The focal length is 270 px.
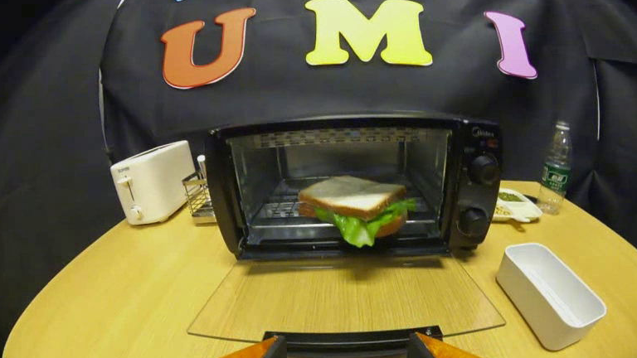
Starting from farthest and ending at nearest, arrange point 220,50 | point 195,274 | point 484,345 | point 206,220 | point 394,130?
point 220,50 → point 206,220 → point 195,274 → point 394,130 → point 484,345

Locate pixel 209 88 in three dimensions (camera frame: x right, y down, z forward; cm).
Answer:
(-30.0, -29.4, 64.8)

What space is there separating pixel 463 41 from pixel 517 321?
77.0 cm

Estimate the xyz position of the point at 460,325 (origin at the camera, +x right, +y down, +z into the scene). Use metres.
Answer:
(0.127, 0.145, 0.177)

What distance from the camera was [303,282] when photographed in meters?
0.272

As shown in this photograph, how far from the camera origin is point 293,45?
0.618m

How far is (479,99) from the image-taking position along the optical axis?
610 millimetres

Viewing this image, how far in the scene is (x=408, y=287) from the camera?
0.242 m

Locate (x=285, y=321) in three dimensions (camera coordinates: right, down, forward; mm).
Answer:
(-35, 149, 214)

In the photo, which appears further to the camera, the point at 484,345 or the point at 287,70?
the point at 287,70

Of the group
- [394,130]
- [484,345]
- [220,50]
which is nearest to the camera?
[484,345]

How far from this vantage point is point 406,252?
278 millimetres

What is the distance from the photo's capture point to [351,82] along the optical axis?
632 mm

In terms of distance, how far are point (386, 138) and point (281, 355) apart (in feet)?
0.775

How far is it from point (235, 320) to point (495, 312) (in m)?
0.260

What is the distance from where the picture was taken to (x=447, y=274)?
0.253 meters

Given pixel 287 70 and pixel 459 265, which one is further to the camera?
pixel 287 70

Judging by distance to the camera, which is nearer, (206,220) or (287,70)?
(206,220)

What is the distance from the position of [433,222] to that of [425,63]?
54.3 centimetres

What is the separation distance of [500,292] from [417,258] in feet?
0.376

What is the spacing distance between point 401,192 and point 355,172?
0.606 feet

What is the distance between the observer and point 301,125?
25.9cm

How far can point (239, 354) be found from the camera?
0.101 meters
